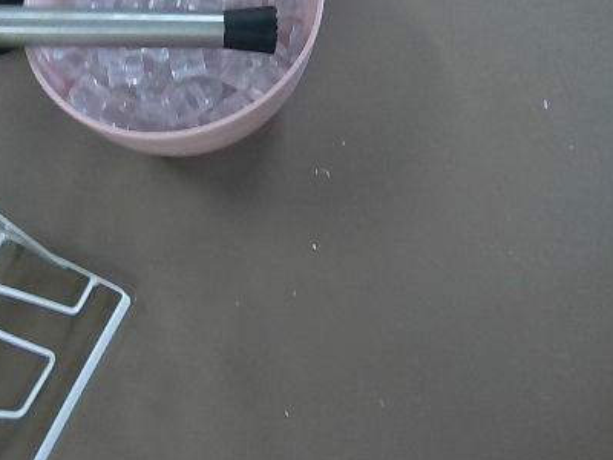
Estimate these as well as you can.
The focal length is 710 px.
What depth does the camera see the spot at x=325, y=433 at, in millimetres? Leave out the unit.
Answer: 460
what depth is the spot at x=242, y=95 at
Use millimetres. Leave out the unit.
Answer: 490
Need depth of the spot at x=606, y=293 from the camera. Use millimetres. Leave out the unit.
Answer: 479
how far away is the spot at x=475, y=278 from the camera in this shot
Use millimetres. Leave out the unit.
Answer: 489
